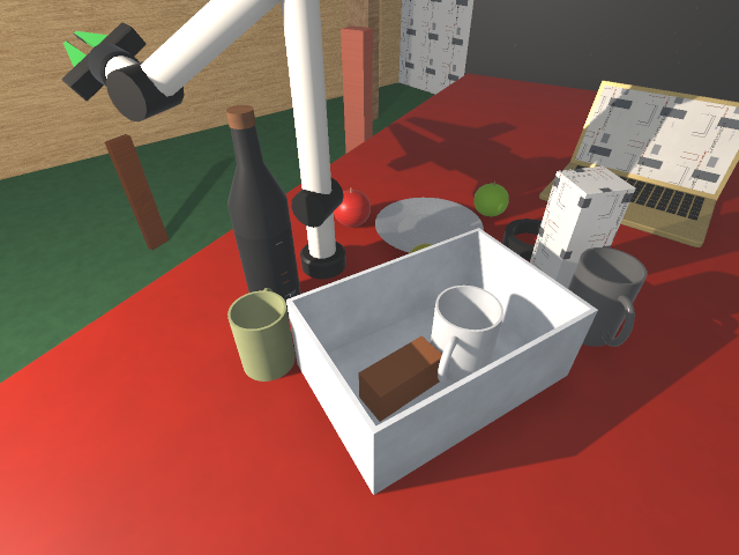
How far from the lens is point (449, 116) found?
1327mm

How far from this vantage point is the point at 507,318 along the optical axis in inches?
24.44

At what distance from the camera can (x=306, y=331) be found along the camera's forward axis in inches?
18.19

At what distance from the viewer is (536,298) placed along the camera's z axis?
55.7 centimetres

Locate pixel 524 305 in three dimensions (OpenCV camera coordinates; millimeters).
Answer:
(213, 39, 580)

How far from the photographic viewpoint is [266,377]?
551mm

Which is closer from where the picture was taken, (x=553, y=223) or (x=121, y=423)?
(x=121, y=423)

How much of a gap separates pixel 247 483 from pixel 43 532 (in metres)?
0.197

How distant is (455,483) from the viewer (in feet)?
1.485

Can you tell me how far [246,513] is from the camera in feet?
1.412

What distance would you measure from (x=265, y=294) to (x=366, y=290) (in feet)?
0.433

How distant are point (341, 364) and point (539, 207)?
57.7 cm

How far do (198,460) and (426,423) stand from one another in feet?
0.860

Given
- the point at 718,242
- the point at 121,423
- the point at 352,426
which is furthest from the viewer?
the point at 718,242

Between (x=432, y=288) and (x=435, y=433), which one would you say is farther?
(x=432, y=288)

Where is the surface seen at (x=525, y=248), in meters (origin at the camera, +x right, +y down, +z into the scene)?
(0.275, -0.052, 0.743)

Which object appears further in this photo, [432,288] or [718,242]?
[718,242]

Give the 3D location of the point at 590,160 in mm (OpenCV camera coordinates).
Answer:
(528, -280, 1011)

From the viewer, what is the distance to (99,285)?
200.6cm

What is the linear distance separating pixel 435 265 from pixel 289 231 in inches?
8.29

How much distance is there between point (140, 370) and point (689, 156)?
1115 mm

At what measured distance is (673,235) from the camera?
79.4cm

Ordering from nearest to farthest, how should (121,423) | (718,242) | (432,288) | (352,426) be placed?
(352,426) < (121,423) < (432,288) < (718,242)
